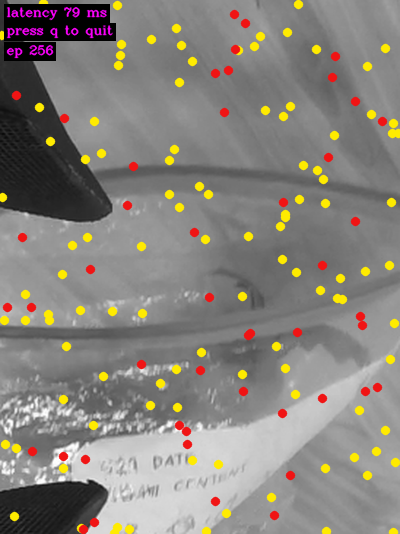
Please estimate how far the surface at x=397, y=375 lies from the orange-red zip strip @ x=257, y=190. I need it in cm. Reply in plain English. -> Somewhere around 15.1 centimetres.
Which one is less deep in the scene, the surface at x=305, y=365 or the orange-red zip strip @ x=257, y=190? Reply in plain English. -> The closer one is the surface at x=305, y=365.
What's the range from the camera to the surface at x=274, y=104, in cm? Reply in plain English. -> Estimated at 22.7 centimetres.
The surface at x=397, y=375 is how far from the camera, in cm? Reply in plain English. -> I'd estimate 32.5 centimetres.
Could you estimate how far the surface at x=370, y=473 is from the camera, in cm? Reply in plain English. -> 38.5 centimetres.
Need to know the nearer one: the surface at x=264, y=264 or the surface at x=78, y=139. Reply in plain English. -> Closer: the surface at x=78, y=139
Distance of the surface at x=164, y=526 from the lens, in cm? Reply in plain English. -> The depth is 17.1 centimetres.
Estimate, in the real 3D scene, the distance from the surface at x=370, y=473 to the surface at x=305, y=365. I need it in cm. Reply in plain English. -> Approximately 25.2 centimetres.
